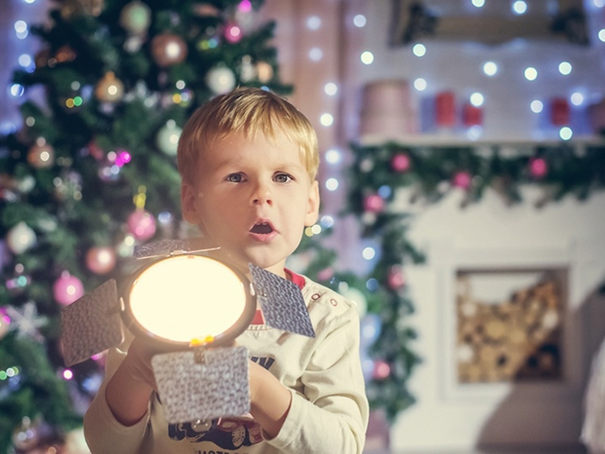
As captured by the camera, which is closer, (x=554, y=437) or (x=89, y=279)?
(x=89, y=279)

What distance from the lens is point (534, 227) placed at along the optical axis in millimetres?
3084

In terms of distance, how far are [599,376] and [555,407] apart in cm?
61

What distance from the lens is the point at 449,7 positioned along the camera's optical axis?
3.23 meters

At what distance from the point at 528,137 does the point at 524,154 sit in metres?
0.17

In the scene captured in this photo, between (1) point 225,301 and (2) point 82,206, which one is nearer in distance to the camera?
(1) point 225,301

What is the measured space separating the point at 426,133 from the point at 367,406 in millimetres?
2576

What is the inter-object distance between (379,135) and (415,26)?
0.63 meters

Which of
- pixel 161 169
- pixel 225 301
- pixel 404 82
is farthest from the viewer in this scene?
pixel 404 82

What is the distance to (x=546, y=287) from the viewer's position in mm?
3203

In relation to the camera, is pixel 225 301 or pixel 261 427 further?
pixel 261 427

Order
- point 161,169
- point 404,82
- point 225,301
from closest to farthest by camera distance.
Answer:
1. point 225,301
2. point 161,169
3. point 404,82

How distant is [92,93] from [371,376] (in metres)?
1.67

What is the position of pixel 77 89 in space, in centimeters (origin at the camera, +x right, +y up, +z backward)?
(-77, 47, -230)

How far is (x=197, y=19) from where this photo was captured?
2.35 m

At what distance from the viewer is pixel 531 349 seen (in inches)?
126

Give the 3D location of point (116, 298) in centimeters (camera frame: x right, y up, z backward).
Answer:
(-16, -6, -56)

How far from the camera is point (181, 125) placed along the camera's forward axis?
2254 millimetres

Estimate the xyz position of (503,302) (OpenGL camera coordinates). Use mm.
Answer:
(980, -370, -3260)

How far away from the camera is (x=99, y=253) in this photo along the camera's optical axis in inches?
87.5

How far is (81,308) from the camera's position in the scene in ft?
1.91

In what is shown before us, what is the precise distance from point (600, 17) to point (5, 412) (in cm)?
314

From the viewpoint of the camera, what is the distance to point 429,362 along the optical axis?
9.98 ft
